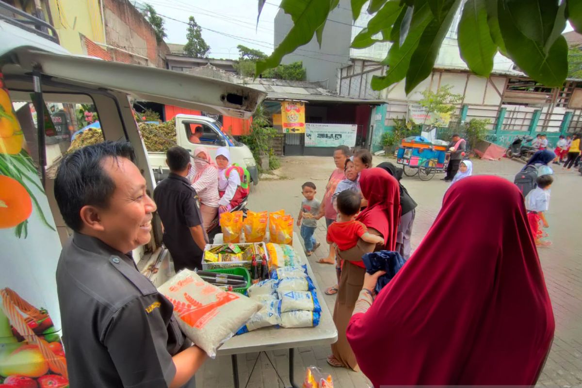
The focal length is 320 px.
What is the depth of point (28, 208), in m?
1.36
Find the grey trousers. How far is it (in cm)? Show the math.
Position in the image: (405, 234)
Endpoints: (402, 256), (409, 211)
Span in the image = √((409 − 402)² + (256 − 211)²) = 46 px
Real span ≈ 41.7 cm
Distance = focal length × real span ÷ span in the image = 320 × 41.7 ÷ 46 = 290.1 cm
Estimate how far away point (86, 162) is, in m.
1.16
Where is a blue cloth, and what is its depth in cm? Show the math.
Position in the image: (383, 265)
Endpoints: (365, 268), (405, 260)
Span in the image = √((405 − 365)² + (268 − 260)²) = 41 px
Real span ≈ 22.0 cm
Distance = focal length × real span ÷ span in the image = 320 × 22.0 ÷ 41 = 171.7 cm
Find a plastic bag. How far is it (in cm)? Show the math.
Position in the image: (207, 310)
Endpoints: (162, 284), (239, 327)
Span in the image = √((239 − 162)² + (327 − 284)²) = 88 px
Real span ≈ 39.7 cm
Distance = focal length × real span ÷ span in the image = 320 × 39.7 ÷ 88 = 144.4 cm
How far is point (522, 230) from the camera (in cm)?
120.9
